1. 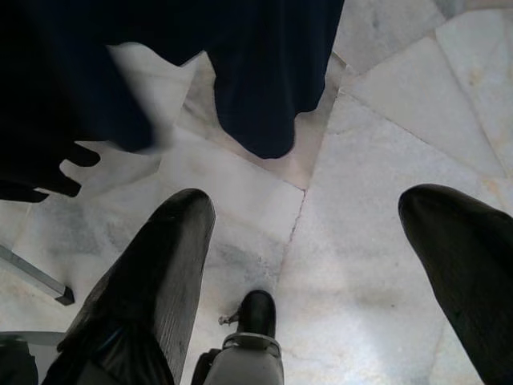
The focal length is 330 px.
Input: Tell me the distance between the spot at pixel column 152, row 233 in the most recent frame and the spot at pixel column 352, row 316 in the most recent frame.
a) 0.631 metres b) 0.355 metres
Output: a
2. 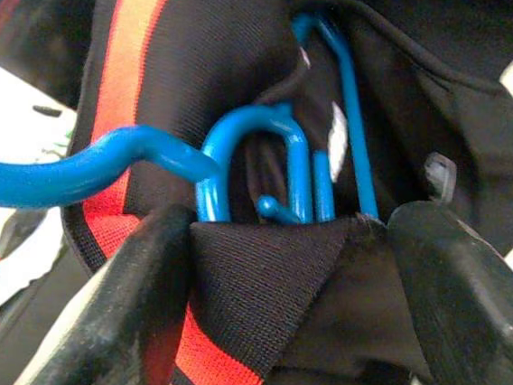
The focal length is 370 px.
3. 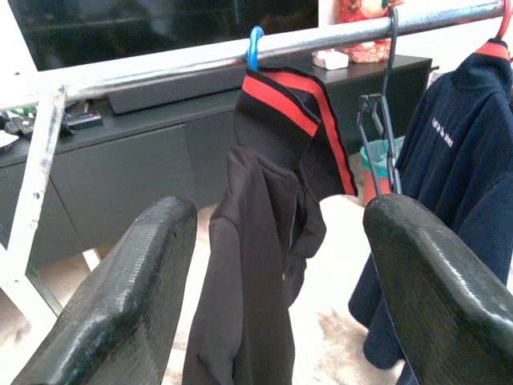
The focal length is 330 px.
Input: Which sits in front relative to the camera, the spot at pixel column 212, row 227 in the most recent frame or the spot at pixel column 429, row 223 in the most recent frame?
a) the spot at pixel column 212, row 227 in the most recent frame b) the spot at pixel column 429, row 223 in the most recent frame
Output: b
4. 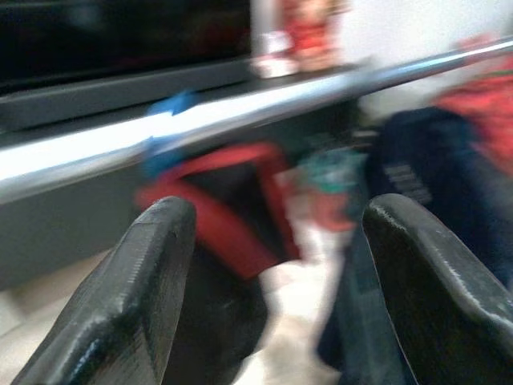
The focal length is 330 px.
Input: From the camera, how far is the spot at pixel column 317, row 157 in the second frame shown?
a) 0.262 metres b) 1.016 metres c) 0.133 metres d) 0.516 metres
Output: c
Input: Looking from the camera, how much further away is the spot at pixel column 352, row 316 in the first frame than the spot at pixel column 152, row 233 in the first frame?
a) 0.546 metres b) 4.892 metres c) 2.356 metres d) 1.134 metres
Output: a
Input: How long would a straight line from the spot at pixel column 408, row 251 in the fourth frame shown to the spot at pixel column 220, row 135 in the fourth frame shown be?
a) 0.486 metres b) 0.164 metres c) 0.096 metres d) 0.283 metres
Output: b
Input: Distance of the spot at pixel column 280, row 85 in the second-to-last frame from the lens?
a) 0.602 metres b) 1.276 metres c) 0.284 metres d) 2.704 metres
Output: c
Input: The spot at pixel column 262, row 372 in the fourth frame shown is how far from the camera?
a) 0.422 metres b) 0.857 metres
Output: b
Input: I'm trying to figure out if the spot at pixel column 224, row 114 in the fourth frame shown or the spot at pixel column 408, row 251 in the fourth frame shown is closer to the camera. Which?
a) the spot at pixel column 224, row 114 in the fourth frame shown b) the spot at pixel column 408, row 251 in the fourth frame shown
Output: b
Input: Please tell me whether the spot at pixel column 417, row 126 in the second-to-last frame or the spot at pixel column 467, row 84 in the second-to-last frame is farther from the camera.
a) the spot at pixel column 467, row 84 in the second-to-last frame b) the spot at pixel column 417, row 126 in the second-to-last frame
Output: b
